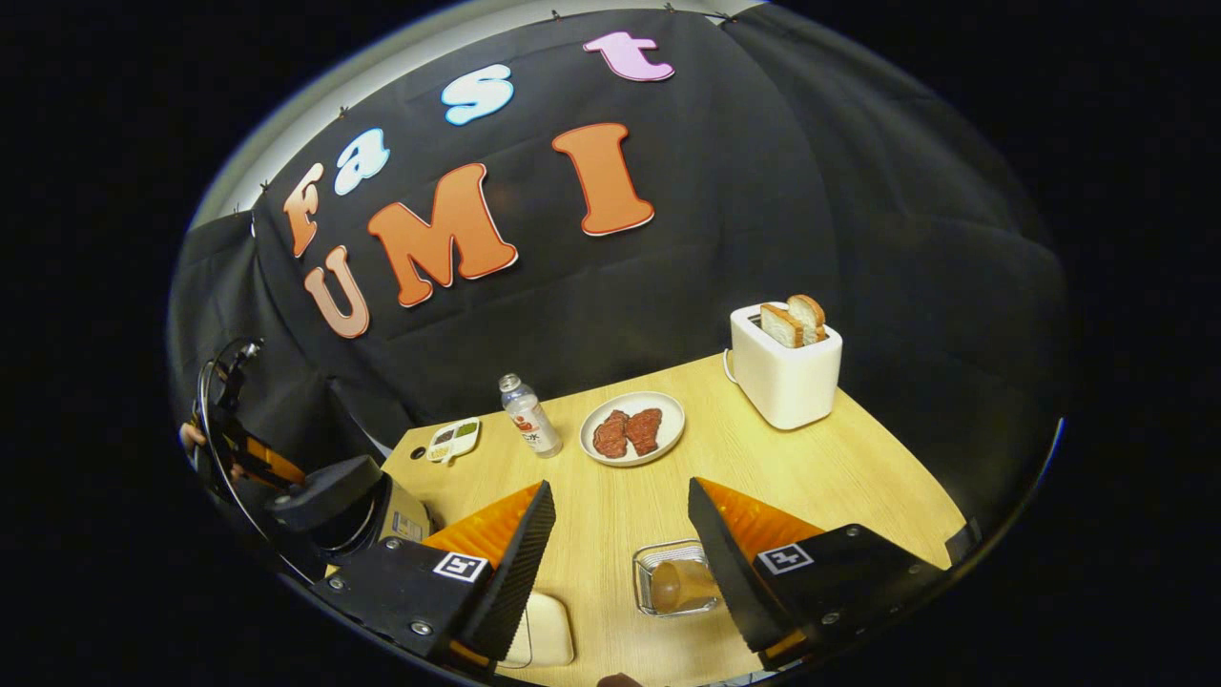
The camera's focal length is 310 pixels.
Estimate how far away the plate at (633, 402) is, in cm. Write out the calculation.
Physical size ≈ 19.7 cm
Opposite edges: (581, 446), (683, 412)
Size in the image = √((683 − 581)² + (446 − 412)²) = 108 px
Distance = focal length × physical size / size in the image = 310 × 19.7 / 108 = 56.5 cm
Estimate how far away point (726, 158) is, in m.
0.523
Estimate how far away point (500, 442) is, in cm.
63.8
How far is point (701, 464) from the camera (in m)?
0.423
